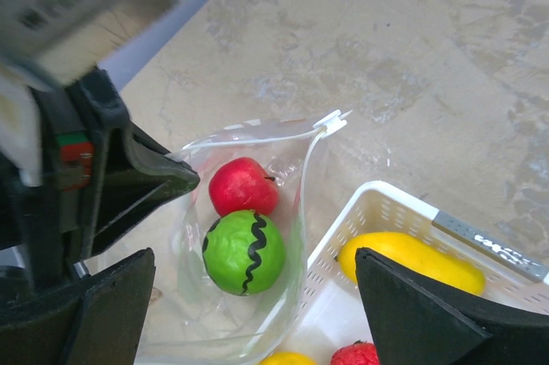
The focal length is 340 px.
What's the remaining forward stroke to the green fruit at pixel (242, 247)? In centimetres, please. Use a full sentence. Looking down the gripper's axis, the fingertips are behind the green fruit at pixel (242, 247) by 9.4 cm.
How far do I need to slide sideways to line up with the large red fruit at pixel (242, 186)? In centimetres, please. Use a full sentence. With respect to the gripper tips, the lateral displacement of the large red fruit at pixel (242, 186) is 1.5 cm to the left.
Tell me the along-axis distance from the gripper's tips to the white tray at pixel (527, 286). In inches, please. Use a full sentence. Counting only the direction the gripper points, the white tray at pixel (527, 286) is ahead of the jaw tips by 1.6 in.
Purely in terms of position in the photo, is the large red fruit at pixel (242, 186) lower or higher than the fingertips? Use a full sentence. In the photo, the large red fruit at pixel (242, 186) appears higher than the fingertips.
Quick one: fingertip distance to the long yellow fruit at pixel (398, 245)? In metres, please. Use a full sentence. Right now, the long yellow fruit at pixel (398, 245) is 0.198 m from the gripper tips.
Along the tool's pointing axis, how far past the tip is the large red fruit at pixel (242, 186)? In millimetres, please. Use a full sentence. The remaining forward travel before the fingers are even with the large red fruit at pixel (242, 186) is 164 mm.
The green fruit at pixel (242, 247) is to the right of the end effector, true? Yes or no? no
